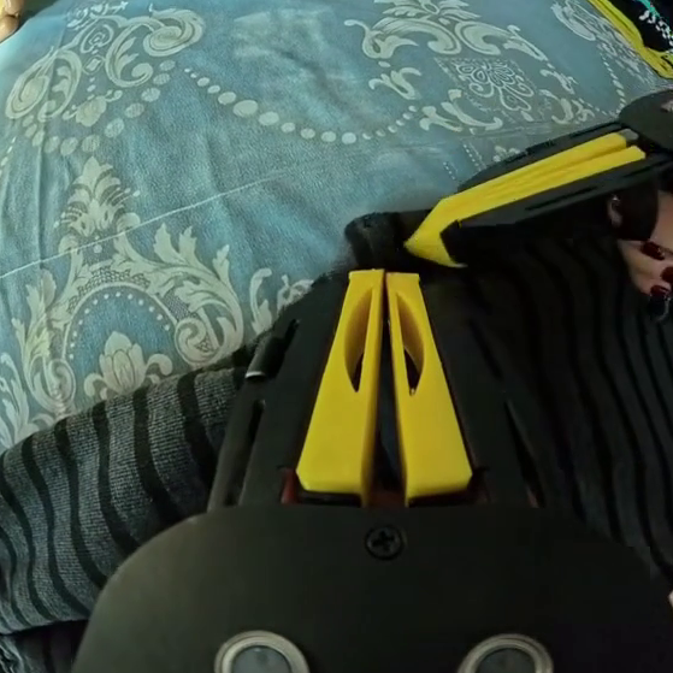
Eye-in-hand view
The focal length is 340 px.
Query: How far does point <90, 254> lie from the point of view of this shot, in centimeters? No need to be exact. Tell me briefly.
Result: Relative to the camera, point <90, 254> sits at a depth of 24 cm.
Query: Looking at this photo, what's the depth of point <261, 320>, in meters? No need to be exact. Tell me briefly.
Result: The camera sees point <261, 320> at a depth of 0.24 m.
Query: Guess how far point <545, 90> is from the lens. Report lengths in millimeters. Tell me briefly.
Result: The distance between the lens and point <545, 90> is 308 mm.
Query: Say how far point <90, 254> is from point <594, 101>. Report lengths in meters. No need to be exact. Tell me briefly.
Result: The actual distance between point <90, 254> and point <594, 101> is close to 0.64 m.
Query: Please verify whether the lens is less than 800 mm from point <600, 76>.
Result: yes
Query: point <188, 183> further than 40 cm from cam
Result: no
